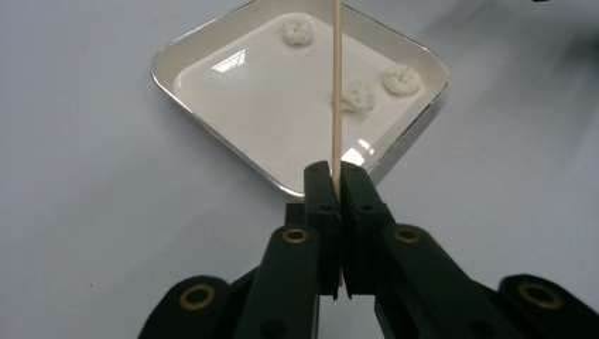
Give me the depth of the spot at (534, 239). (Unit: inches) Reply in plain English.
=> The spot at (534, 239) appears at a camera distance of 6.3 in.
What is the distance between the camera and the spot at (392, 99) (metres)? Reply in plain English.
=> The distance between the lens and the spot at (392, 99) is 0.206 m.
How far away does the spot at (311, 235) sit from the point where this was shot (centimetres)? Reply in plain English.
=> The depth of the spot at (311, 235) is 7.1 cm.
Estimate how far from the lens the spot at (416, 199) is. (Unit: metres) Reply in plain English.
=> From the viewpoint of this photo, the spot at (416, 199) is 0.169 m away.
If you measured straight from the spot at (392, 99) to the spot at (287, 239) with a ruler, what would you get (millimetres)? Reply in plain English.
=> The Euclidean distance from the spot at (392, 99) to the spot at (287, 239) measures 163 mm.
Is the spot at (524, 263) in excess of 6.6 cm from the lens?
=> Yes.
